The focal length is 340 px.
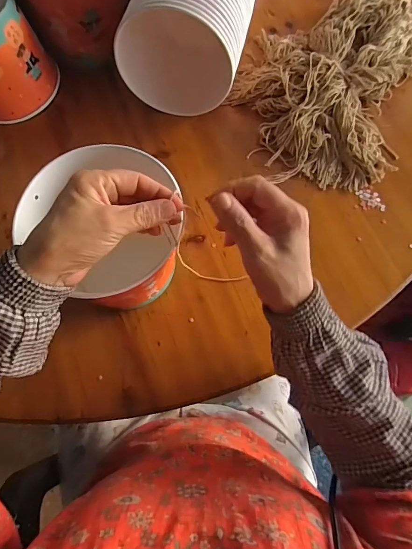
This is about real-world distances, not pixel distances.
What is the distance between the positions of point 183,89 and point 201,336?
0.334 meters

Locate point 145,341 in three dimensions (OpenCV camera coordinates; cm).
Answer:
(-7.5, 8.0, 41.4)

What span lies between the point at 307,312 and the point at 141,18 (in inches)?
15.62

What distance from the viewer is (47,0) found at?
1.480ft

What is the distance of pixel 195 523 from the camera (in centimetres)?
28.3

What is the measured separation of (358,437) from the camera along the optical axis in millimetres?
325

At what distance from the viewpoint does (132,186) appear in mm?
262

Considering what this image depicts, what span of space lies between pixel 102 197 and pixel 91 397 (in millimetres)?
254

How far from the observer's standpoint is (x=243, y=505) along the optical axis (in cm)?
29.6

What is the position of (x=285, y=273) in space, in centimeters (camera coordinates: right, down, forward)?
(6.1, -0.1, 27.0)

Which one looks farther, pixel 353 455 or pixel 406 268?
pixel 406 268

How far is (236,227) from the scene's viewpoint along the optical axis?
263 millimetres

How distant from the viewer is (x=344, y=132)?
0.491 meters

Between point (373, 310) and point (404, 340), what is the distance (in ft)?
1.030

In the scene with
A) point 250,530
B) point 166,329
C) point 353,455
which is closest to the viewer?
point 250,530

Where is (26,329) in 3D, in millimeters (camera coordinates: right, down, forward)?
(-128, 39, 237)

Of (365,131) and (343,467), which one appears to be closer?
(343,467)

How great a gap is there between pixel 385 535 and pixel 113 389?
27.9cm

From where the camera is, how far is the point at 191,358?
40.9 cm

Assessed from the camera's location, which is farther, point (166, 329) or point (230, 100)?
point (230, 100)

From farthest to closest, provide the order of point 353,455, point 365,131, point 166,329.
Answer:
point 365,131 > point 166,329 > point 353,455

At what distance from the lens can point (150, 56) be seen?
43.1 centimetres
